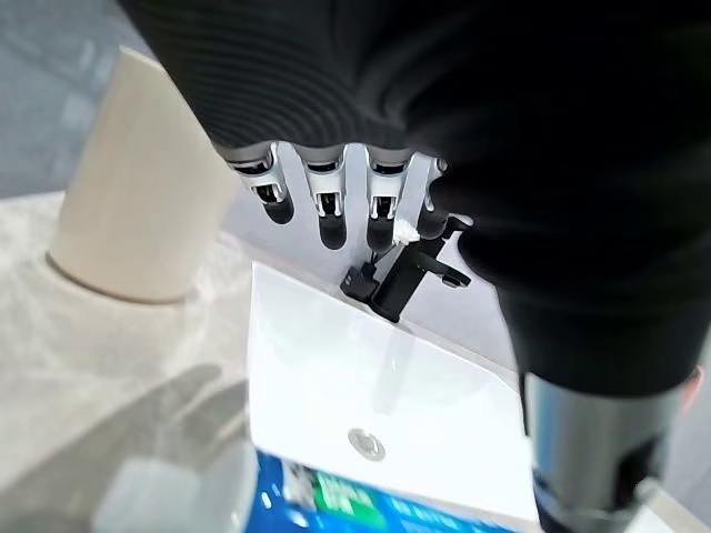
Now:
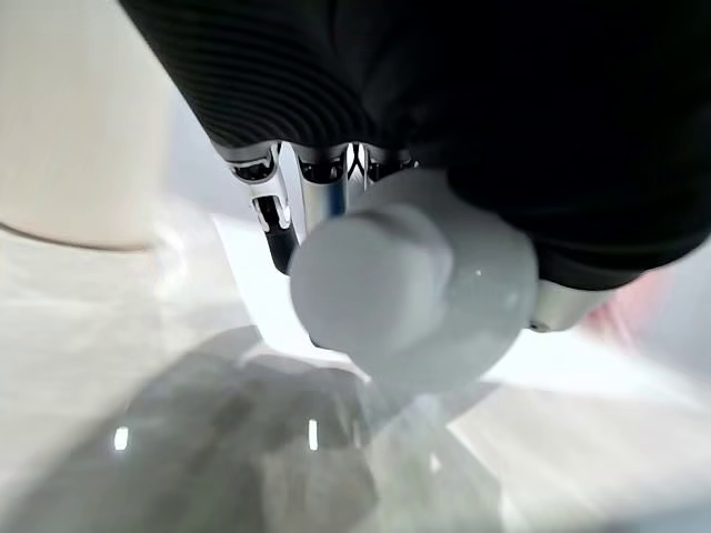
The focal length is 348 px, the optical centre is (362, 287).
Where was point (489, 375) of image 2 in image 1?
[460, 508]
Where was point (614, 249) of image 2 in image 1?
on the gripper
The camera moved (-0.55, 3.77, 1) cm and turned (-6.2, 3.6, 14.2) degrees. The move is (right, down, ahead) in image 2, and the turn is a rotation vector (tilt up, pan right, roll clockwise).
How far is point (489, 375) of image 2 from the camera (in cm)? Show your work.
Same point in image 1: (460, 508)
Lens distortion: small
Corrected for the turn = (460, 508) rotated by (6.2, -3.6, -14.2) degrees = (475, 430)
Disparity in y = 430 − 375 = 55 px
Pixels from centre = 430 − 287 = 143 px
Depth = (focal length × move down − pixels from centre × move ahead) / disparity = (348 × 3.77 − 143 × 1) / 55 = (1311.96 − 143) / 55 = 1168.96 / 55 = 21.3 cm
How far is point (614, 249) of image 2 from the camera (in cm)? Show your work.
Same point in image 1: it moves with the camera, so can't triangulate
Depth by eye ≈ 6.2 cm
